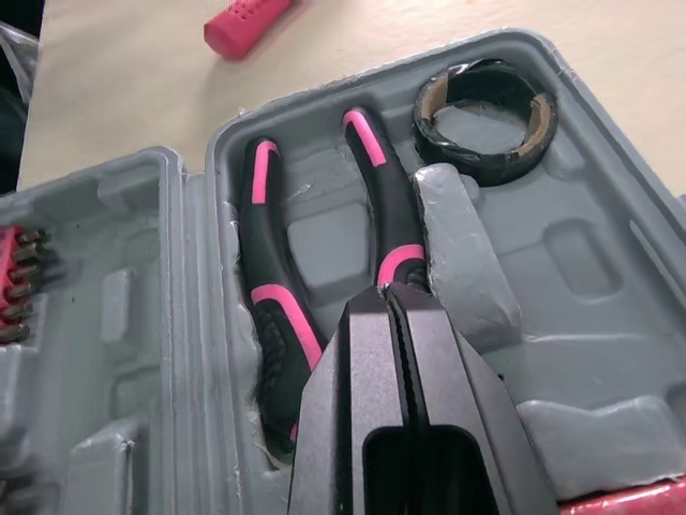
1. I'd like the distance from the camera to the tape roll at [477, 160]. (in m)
0.128
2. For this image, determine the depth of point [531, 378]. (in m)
0.102
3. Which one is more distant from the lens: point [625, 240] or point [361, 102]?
point [361, 102]
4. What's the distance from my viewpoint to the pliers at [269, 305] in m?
0.117
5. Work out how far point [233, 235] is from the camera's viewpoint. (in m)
0.132
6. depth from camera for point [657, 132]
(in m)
0.143
